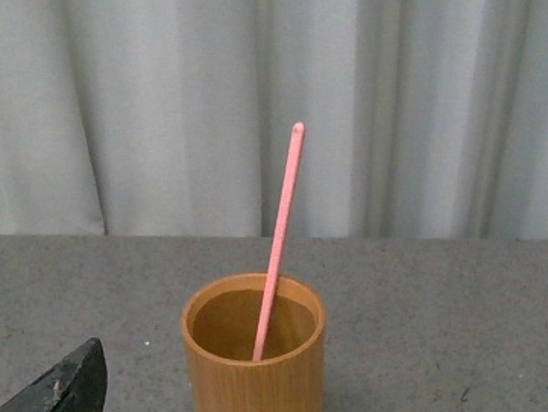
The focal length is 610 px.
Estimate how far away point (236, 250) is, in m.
0.635
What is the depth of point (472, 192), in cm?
66.2
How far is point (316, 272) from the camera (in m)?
0.602
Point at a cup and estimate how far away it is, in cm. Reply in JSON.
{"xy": [257, 409], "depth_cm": 33.0}
